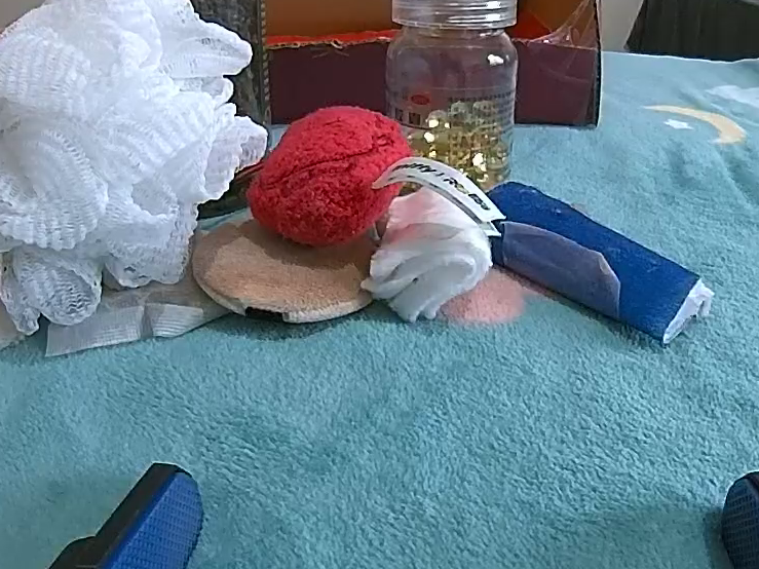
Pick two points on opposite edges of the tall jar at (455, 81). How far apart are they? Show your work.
Actual size ~ 4.1 cm
Endpoints: (386, 78), (515, 85)
Size in pixels = sqrt((515 - 386)**2 + (85 - 78)**2) = 129 px
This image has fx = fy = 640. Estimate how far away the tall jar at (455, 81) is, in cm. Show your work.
Distance from the camera = focal length * actual size / size in pixels = 640 * 4.1 / 129 = 20.3 cm
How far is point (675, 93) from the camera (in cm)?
37.9
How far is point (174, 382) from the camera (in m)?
0.136
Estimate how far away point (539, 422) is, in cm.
12.9
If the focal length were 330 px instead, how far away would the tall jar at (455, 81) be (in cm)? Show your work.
Distance from the camera = focal length * actual size / size in pixels = 330 * 4.1 / 129 = 10.5 cm
